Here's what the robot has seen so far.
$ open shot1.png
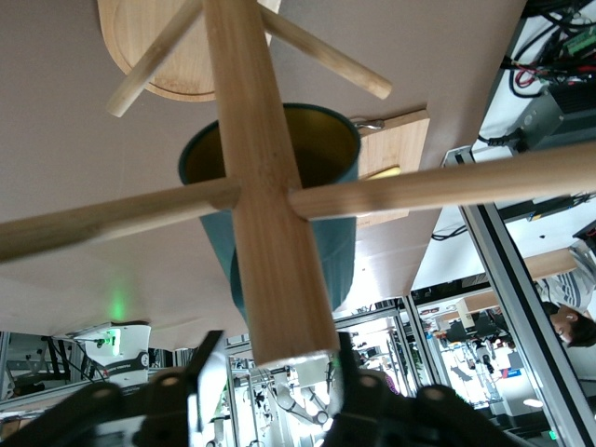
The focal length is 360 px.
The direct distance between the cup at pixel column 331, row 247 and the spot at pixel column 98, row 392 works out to 9.6 cm.
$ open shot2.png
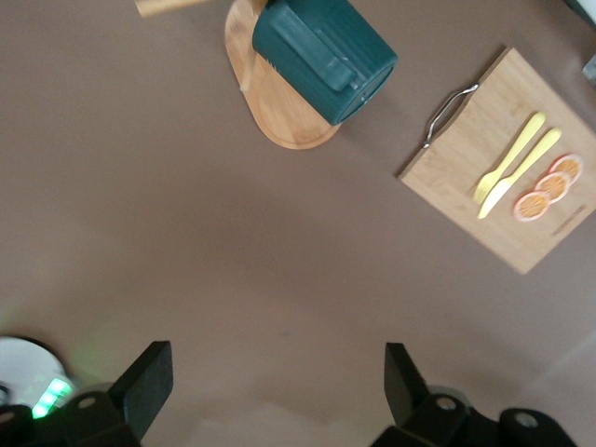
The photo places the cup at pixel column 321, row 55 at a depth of 25.6 cm.
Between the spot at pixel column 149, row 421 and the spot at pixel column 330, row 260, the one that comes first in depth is the spot at pixel column 149, row 421.
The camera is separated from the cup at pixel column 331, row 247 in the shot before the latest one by 15.3 cm.
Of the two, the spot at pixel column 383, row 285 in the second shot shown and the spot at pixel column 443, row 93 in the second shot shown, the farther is the spot at pixel column 383, row 285 in the second shot shown.
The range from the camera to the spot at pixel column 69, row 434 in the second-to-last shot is 9.1 cm.
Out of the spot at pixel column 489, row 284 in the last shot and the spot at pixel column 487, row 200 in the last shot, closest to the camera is the spot at pixel column 487, row 200 in the last shot.
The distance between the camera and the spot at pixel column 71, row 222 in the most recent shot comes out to 56.6 cm.
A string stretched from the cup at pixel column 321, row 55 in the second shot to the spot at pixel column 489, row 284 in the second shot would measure 61.1 cm.
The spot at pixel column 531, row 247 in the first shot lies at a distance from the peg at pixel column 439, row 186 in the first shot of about 160.7 cm.
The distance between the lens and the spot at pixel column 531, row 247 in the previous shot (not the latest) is 142.3 cm.
